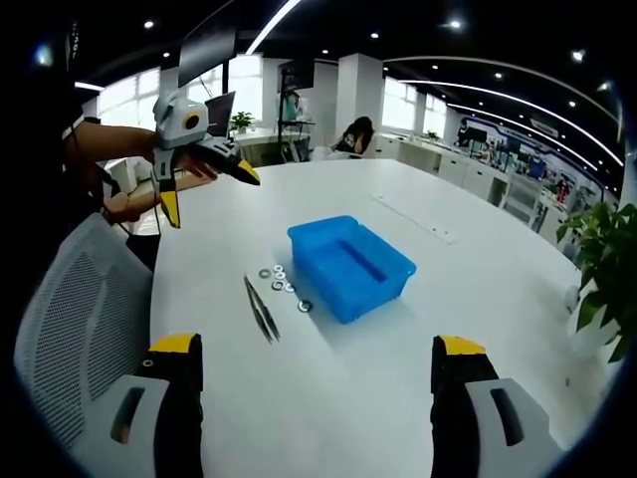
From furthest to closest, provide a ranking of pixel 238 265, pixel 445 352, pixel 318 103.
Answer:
pixel 318 103 > pixel 238 265 > pixel 445 352

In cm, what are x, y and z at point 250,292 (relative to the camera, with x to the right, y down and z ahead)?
(-9.9, 6.9, 28.0)

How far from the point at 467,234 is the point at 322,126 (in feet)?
15.273

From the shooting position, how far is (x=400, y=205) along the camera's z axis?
56.3 cm

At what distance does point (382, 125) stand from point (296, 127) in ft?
10.024

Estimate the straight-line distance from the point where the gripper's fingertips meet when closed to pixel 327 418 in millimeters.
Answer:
106

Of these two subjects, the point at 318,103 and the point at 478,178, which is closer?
the point at 478,178

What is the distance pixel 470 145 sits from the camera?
3.414 m

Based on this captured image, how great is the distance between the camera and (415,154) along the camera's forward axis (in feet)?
9.386

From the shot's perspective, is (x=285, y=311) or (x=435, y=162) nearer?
(x=285, y=311)

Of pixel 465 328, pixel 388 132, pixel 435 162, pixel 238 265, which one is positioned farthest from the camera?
pixel 388 132

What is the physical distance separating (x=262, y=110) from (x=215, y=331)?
4.479 meters

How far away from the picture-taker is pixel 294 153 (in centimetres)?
241.2

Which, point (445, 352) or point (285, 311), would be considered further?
point (285, 311)

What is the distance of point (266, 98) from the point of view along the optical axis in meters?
3.428

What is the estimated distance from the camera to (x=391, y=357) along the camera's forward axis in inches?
8.12

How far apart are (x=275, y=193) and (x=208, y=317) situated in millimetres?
426

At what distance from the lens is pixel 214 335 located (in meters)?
0.214

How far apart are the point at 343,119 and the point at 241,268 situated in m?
4.593

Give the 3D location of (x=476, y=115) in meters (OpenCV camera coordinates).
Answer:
(4.793, -3.954, 4.216)

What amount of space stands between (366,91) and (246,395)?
4919 millimetres

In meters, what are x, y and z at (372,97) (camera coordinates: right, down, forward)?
(1.139, -3.194, 3.689)

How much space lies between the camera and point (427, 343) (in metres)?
0.218

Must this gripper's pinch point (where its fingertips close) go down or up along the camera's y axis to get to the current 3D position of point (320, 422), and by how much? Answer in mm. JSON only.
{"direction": "down", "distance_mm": 106}

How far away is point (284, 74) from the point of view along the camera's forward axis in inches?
61.75

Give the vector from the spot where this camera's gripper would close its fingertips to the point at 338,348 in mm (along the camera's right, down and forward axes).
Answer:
(17, 57, 92)

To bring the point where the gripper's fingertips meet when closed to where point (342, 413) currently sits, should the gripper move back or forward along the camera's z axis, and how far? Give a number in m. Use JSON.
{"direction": "forward", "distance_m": 0.027}
